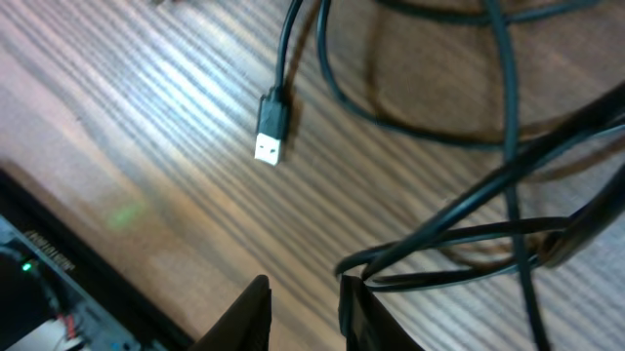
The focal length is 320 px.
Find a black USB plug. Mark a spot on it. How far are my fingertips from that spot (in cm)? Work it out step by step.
Where the fingertips would meet: pixel (308, 291), depth ≈ 9.5 cm
Black USB plug: pixel (271, 128), depth ≈ 14.0 cm
Ahead = object depth - fingertip depth = 14.0 - 9.5 = 4.5 cm
Right of the fingertips ≈ -1.6 cm
Down from the fingertips ≈ -5.6 cm
Total distance = √(ahead² + right² + down²) = √(4.5² + (-1.6)² + (-5.6)²) = 7.4 cm
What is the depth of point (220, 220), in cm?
18.3
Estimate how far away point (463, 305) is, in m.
0.143
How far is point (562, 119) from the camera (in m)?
0.104
